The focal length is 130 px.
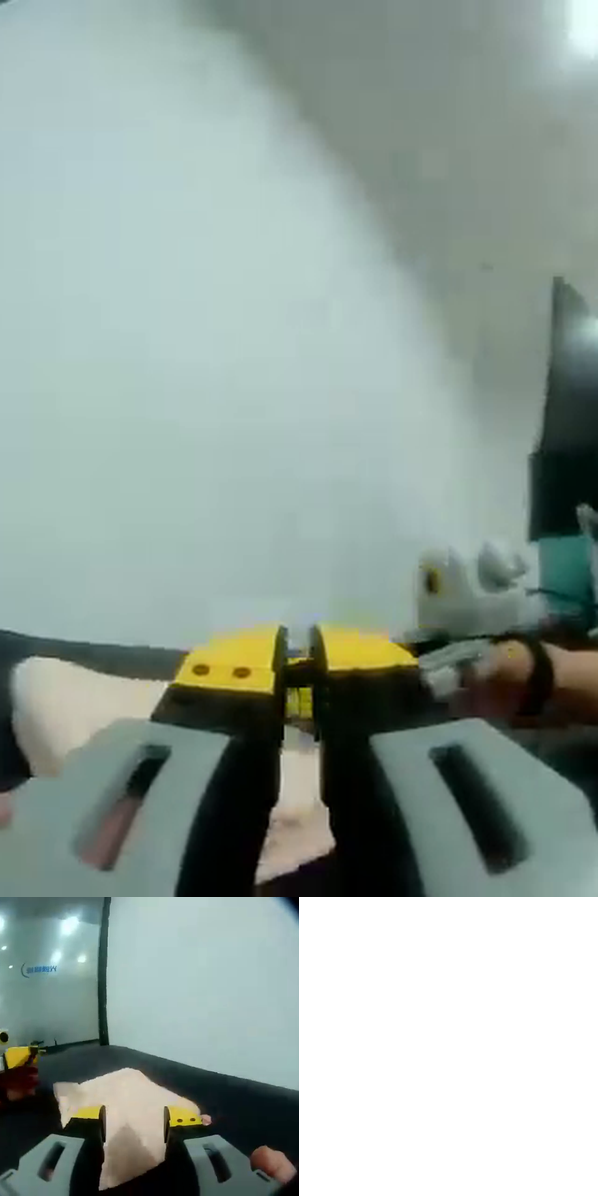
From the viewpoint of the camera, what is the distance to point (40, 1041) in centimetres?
58.2

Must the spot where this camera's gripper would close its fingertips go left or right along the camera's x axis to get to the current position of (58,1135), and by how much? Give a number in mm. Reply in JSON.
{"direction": "left", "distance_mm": 48}

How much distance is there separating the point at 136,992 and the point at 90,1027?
0.42m

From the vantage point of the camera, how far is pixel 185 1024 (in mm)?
481

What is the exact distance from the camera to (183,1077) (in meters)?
0.38

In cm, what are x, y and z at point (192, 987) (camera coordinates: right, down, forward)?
(15.8, -21.1, 42.7)

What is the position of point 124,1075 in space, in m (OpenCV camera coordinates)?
(-0.051, 0.060, 0.260)

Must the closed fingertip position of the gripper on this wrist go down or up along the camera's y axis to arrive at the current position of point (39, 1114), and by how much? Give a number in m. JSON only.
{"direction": "down", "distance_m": 0.079}

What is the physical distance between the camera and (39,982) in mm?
497

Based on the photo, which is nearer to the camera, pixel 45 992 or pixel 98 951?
pixel 45 992

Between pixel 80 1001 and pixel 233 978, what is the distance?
0.83 m

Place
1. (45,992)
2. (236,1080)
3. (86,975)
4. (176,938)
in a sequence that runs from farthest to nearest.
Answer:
1. (86,975)
2. (45,992)
3. (176,938)
4. (236,1080)

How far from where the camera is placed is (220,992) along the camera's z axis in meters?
0.36

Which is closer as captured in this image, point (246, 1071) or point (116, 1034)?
point (246, 1071)

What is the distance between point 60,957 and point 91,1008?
0.44 meters

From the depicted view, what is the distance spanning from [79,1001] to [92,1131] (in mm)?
859

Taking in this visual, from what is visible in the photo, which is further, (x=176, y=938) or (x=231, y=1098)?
(x=176, y=938)

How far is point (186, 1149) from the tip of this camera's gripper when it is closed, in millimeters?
82

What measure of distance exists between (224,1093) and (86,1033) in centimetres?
83.2

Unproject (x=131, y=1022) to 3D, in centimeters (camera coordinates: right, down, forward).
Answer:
(-9.7, -12.8, 69.0)

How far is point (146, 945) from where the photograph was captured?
0.51m

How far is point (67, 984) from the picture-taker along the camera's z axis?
638 mm

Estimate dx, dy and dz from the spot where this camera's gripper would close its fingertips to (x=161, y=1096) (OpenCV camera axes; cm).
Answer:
(2.3, 2.9, 8.5)

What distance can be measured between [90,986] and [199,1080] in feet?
2.77

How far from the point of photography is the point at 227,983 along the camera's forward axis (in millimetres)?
335

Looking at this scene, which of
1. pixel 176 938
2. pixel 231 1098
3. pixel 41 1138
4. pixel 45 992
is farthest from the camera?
pixel 45 992

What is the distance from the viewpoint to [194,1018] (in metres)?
0.45
